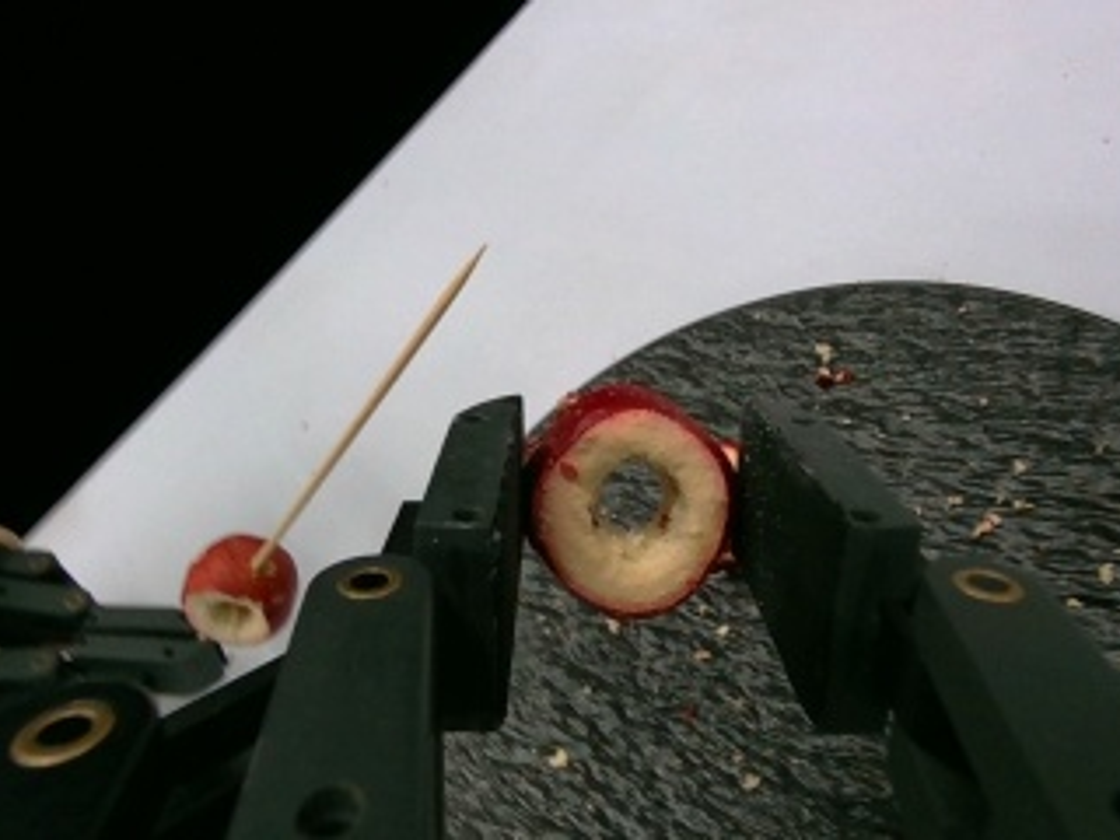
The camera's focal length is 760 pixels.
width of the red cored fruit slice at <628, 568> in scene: 3 centimeters
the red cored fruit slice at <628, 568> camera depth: 10 centimeters
